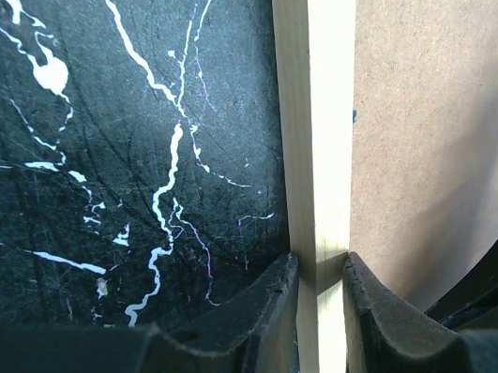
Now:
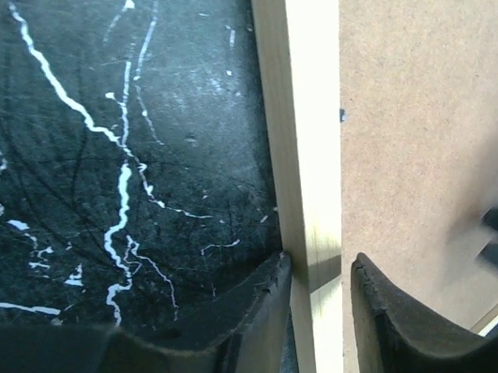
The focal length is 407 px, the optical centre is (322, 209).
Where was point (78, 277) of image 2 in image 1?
[125, 237]
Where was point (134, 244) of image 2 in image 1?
[179, 207]
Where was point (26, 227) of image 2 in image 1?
[84, 179]
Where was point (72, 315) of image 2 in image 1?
[116, 276]
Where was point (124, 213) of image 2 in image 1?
[172, 174]
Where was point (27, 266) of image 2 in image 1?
[81, 220]
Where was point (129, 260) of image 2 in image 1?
[173, 223]
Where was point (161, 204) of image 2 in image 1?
[207, 169]
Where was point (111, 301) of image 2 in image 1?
[152, 265]
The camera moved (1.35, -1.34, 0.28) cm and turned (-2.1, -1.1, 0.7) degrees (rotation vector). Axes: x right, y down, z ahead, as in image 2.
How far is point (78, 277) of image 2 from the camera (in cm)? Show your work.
In image 1: (125, 237)
Lens distortion: small
Corrected for the turn = (125, 237) rotated by (2.1, 1.1, -0.7) degrees = (135, 224)
Shift in x = 135 - 78 = 57 px
Pixels from centre = 135 - 322 = -187 px
Depth = (focal length * move right - pixels from centre * move ahead) / shift = (407 * 1.35 - (-187) * 0.28) / 57 = (549.45 - (-52.36)) / 57 = 601.81 / 57 = 10.6 cm
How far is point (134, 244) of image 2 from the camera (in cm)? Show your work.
In image 1: (179, 207)
Lens distortion: small
Corrected for the turn = (179, 207) rotated by (2.1, 1.1, -0.7) degrees = (188, 194)
Shift in x = 188 - 134 = 54 px
Pixels from centre = 188 - 322 = -134 px
Depth = (focal length * move right - pixels from centre * move ahead) / shift = (407 * 1.35 - (-134) * 0.28) / 54 = (549.45 - (-37.52)) / 54 = 586.97 / 54 = 10.9 cm
